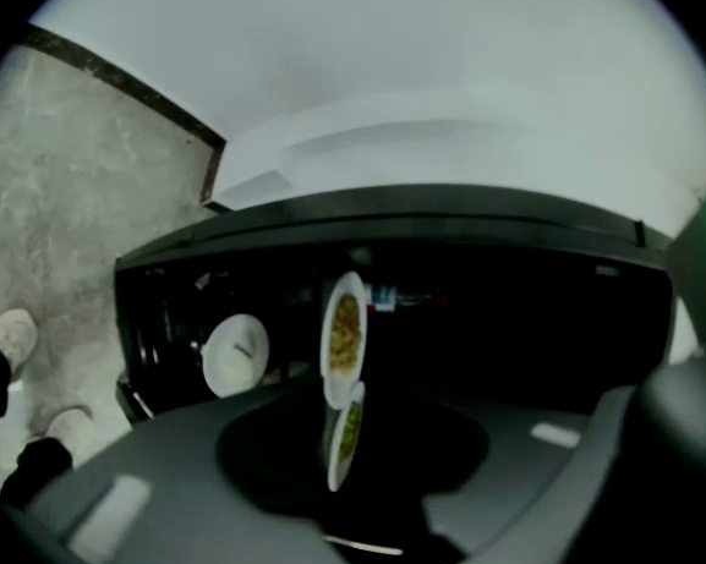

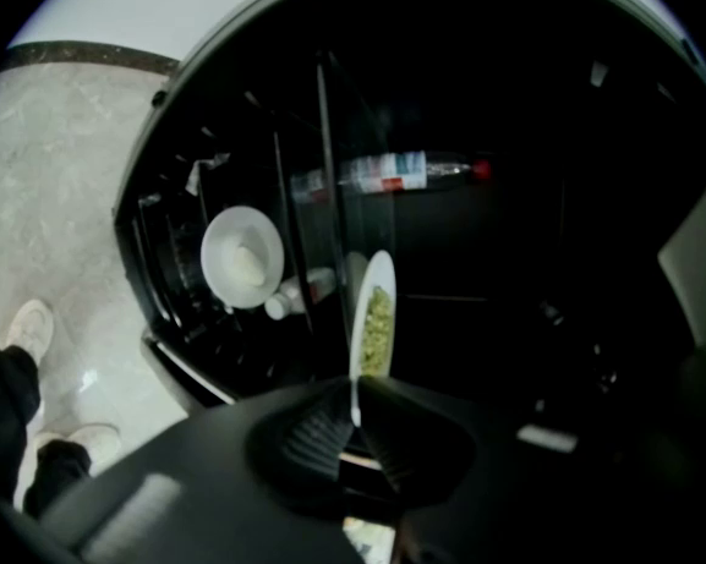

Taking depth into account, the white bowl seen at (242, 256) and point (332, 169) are 0.211 m apart.
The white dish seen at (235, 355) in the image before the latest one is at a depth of 0.265 m.
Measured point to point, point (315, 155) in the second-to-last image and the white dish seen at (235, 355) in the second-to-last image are 0.619 m apart.
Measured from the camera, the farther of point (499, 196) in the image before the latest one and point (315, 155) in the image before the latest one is point (315, 155) in the image before the latest one.
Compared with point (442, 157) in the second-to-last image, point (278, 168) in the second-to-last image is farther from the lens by 0.066 m.
